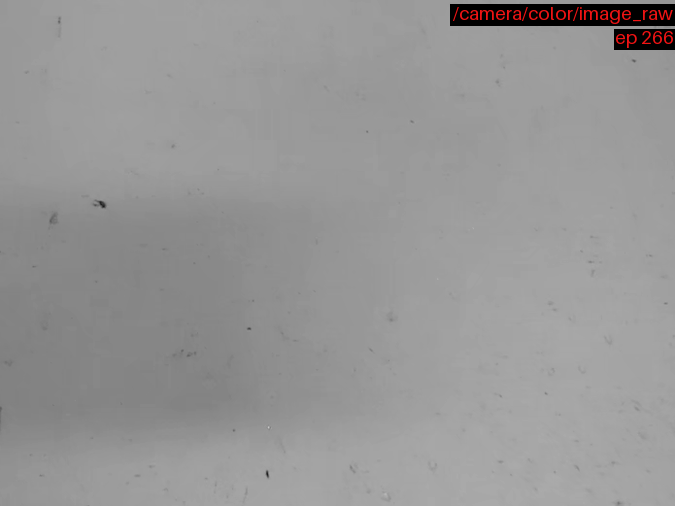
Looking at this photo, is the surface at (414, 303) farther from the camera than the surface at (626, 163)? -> No
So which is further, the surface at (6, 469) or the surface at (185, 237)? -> The surface at (185, 237)
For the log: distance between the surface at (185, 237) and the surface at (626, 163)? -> 26.9 cm
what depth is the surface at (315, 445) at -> 30.0 cm
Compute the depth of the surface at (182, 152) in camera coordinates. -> 34.8 cm
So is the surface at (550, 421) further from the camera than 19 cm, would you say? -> Yes
